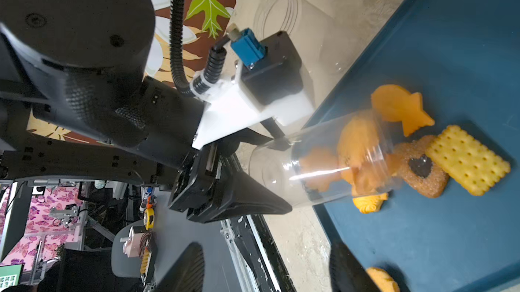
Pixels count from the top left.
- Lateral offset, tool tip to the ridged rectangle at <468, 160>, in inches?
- About 6.4 in to the right.
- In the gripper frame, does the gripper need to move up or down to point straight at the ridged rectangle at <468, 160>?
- Move the gripper down.
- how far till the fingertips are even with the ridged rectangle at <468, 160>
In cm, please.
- Approx. 10.0 cm.
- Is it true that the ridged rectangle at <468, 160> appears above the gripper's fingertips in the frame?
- Yes.
